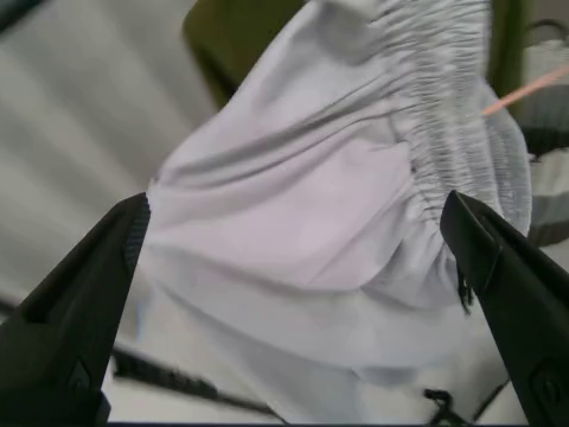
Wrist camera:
The distance from the camera to the surface at (166, 70) comes out to 100.8 cm.
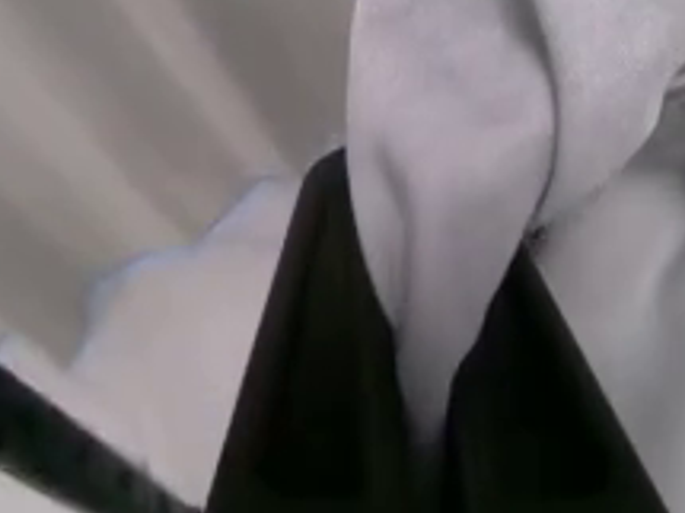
The distance from the camera to the surface at (125, 46) comes out to 120.6 cm.
